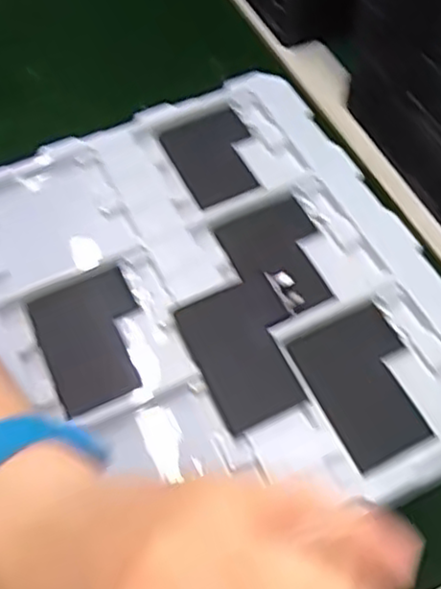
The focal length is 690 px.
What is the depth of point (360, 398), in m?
0.40
